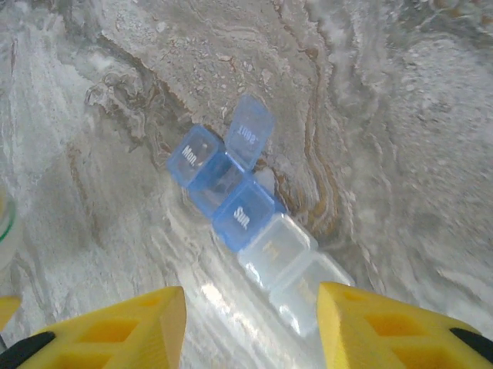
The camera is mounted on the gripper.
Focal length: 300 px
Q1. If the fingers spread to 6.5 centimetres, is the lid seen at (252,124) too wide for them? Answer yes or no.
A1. no

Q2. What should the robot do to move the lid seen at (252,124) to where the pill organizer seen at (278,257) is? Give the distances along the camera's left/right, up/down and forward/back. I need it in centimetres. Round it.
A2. right by 1 centimetre, down by 8 centimetres, back by 3 centimetres

